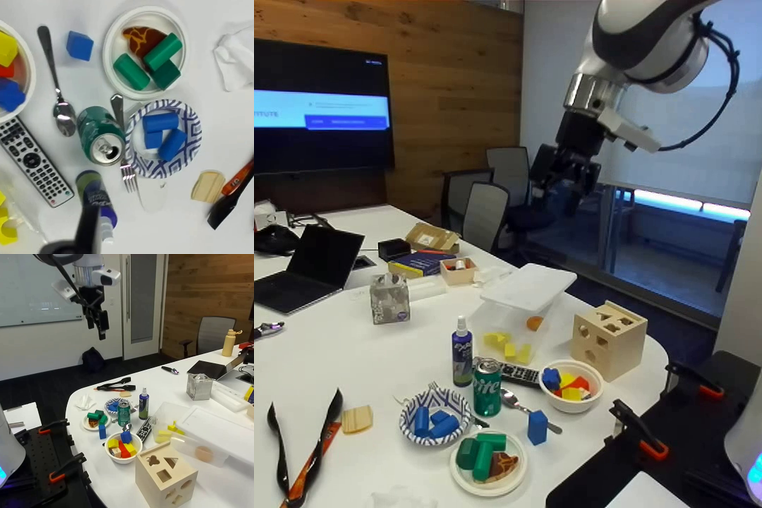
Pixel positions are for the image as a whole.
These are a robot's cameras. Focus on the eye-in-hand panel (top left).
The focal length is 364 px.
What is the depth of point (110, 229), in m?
0.558
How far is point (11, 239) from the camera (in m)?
0.667
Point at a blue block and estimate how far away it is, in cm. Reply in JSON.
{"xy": [79, 46], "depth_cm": 54.7}
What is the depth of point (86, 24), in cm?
56.4
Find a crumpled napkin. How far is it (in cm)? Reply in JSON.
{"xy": [247, 55], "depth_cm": 62.7}
